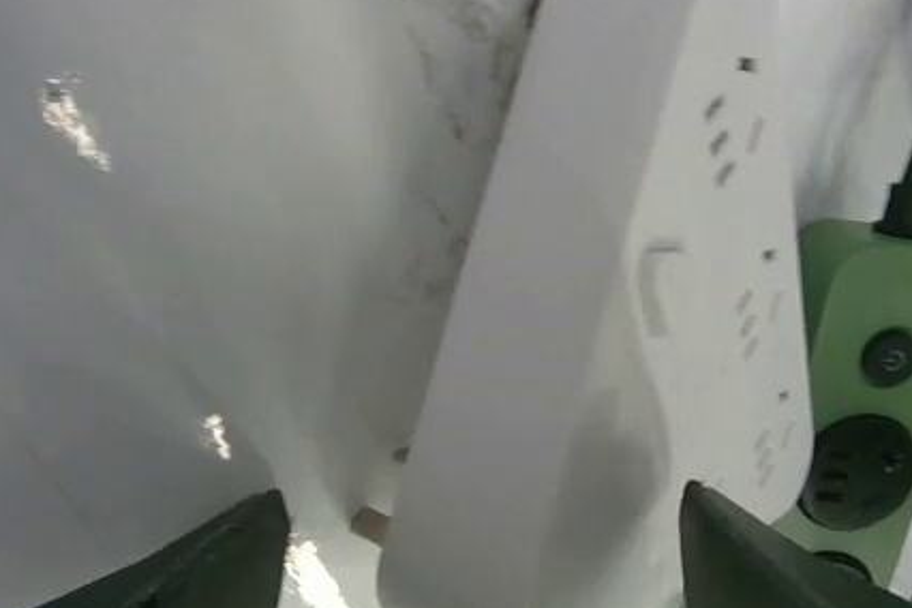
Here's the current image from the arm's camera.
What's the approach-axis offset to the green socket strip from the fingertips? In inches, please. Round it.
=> 3 in
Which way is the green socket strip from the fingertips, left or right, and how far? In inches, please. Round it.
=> Right by 4 in
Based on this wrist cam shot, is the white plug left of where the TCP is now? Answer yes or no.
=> No
